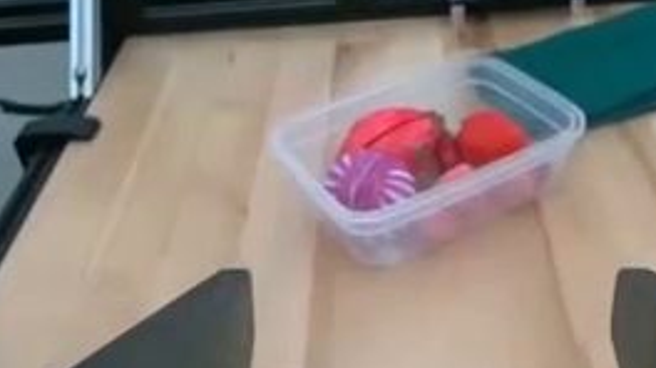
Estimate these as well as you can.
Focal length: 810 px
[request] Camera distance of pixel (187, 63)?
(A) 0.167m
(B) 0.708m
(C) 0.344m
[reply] (B)
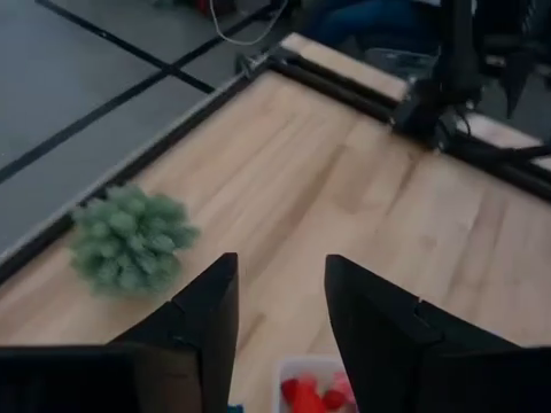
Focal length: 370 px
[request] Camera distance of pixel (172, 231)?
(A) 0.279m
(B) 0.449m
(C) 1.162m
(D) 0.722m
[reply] (B)
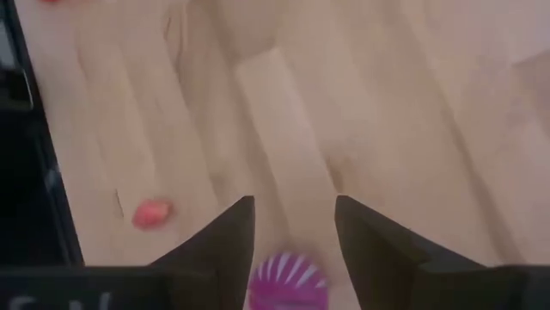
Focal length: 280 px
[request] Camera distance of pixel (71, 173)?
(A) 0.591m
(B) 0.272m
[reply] (B)
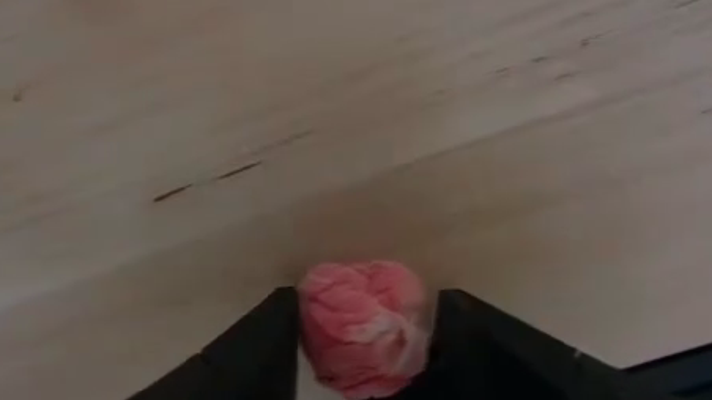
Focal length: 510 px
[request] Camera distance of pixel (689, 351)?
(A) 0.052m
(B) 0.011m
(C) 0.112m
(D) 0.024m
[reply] (C)
